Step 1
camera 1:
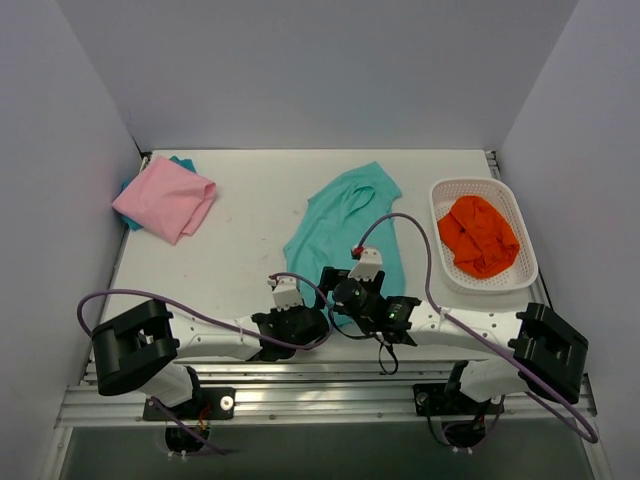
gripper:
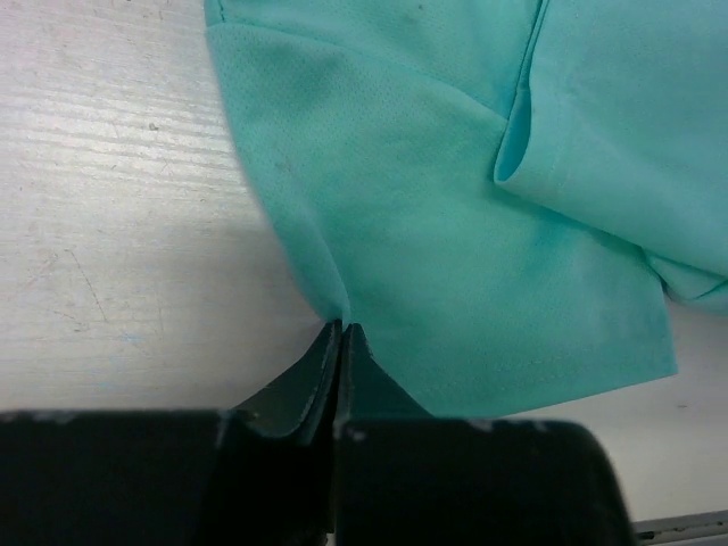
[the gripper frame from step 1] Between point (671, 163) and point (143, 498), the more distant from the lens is point (671, 163).
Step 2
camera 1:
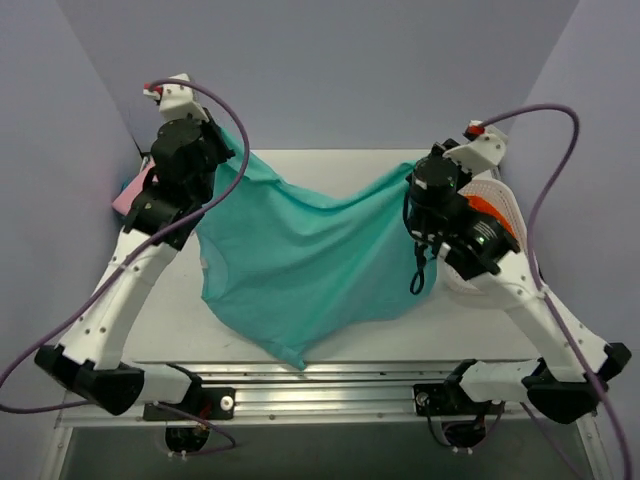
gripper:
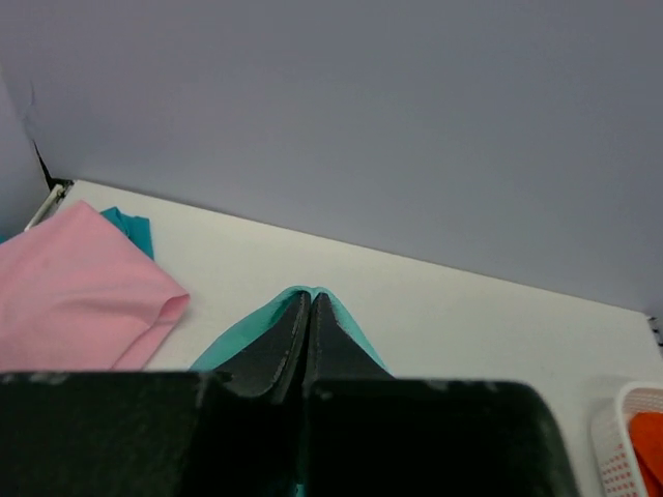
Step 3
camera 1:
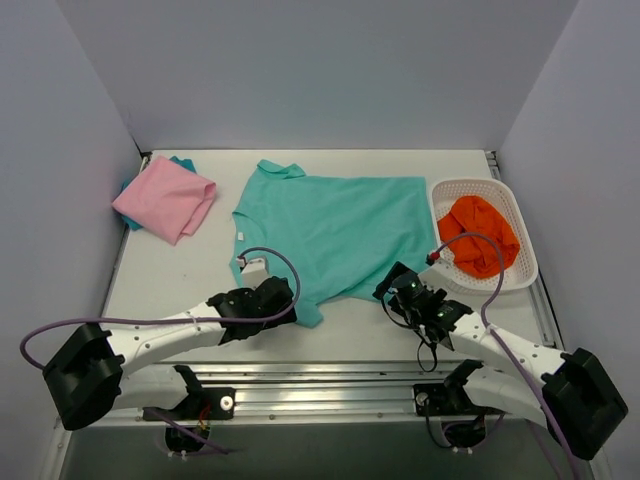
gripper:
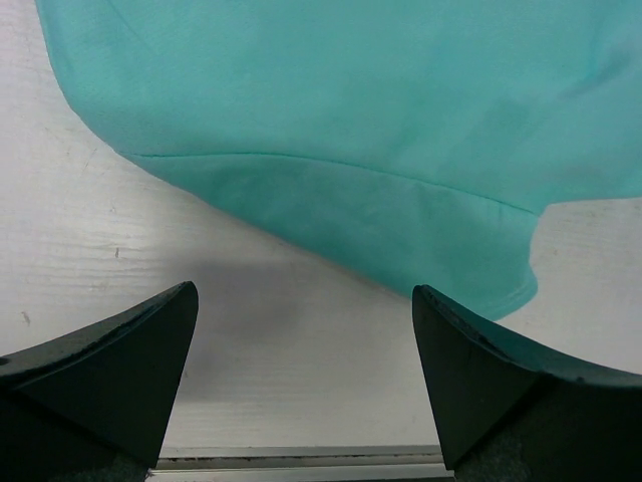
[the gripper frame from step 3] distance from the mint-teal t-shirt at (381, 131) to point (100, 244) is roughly 131 millimetres
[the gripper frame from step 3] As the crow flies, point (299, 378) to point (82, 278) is 110 millimetres.
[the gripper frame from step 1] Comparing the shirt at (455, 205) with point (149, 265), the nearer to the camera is point (149, 265).
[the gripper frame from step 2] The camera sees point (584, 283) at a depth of 745 millimetres.
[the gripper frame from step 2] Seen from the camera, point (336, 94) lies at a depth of 479 millimetres.
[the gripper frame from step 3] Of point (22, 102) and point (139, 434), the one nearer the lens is point (139, 434).
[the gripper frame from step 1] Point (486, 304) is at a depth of 165 millimetres.
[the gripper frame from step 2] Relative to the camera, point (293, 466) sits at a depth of 66 millimetres.
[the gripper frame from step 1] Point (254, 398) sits 84 millimetres from the camera.
